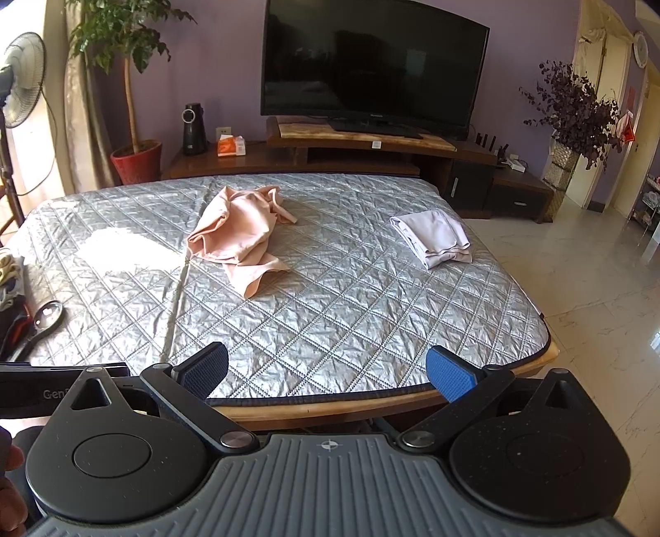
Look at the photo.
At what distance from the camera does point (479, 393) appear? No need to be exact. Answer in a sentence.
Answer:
Seen from the camera, point (479, 393) lies at a depth of 7 cm.
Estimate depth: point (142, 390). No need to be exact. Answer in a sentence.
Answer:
Looking through the camera, point (142, 390) is about 8 cm away.
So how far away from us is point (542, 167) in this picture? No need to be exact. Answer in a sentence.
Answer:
The camera is separated from point (542, 167) by 185 cm.
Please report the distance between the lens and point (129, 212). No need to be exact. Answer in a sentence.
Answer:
The z-distance from the camera to point (129, 212) is 63 cm.
